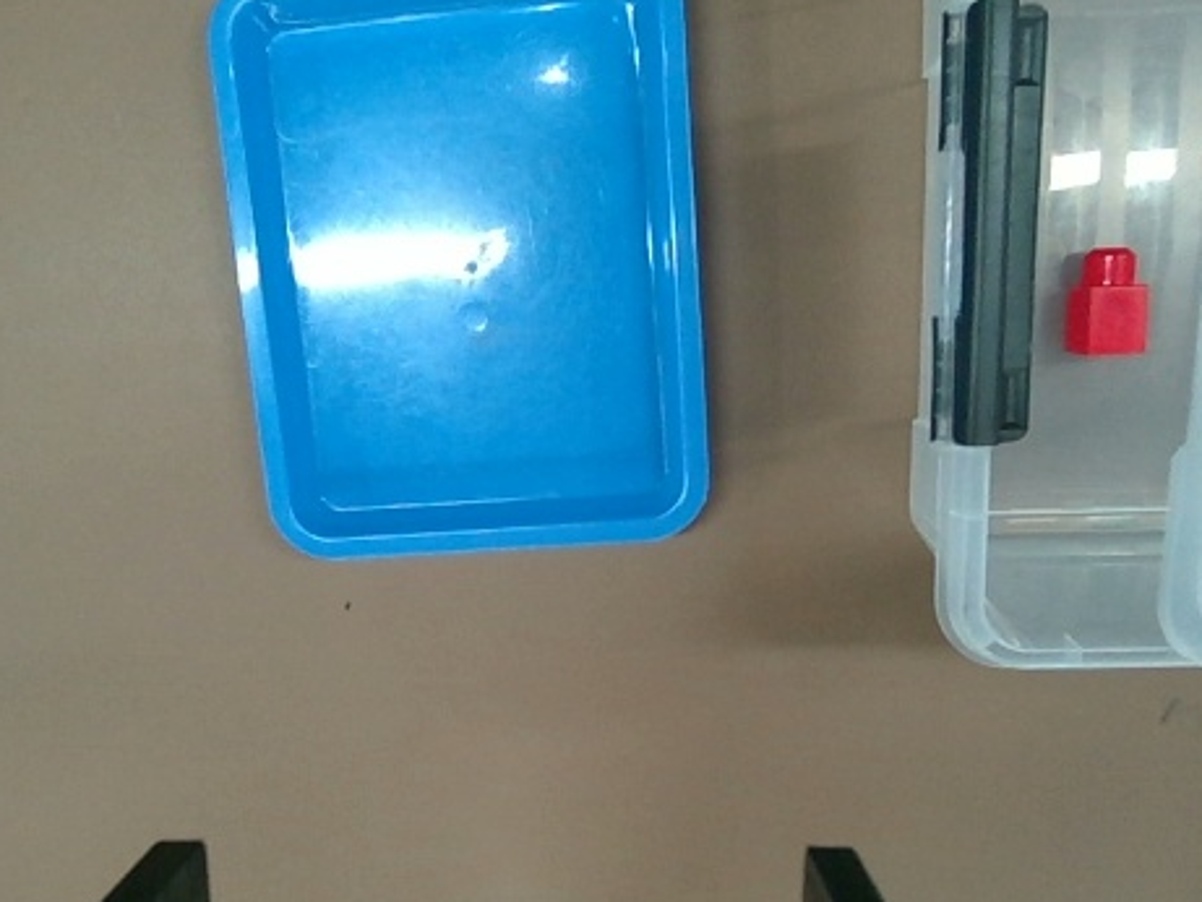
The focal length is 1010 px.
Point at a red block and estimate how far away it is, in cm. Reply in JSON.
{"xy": [1109, 316], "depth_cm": 54.3}
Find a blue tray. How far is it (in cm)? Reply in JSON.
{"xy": [452, 129], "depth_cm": 58.3}
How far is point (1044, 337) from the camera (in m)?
0.582
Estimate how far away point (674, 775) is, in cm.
65.6
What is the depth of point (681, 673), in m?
0.642
